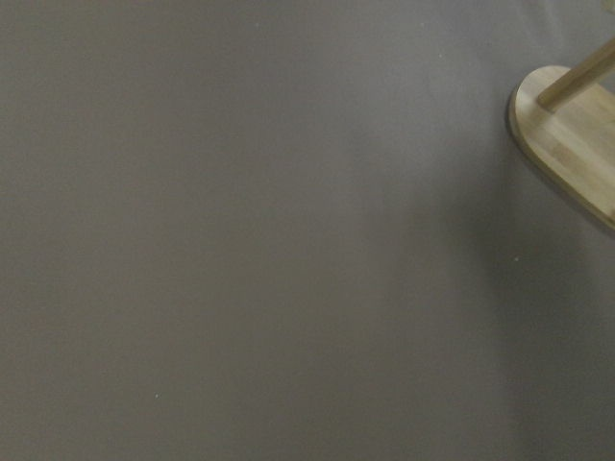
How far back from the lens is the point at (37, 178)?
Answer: 0.345 metres
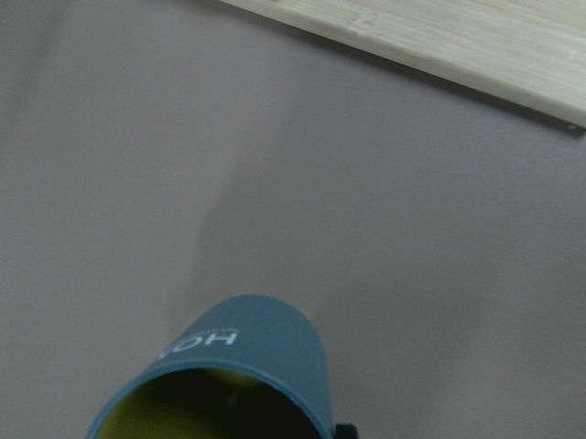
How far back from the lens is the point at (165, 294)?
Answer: 0.282 metres
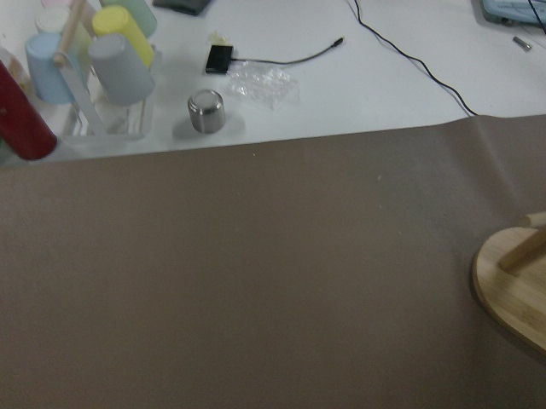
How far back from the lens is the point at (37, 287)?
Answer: 0.456 metres
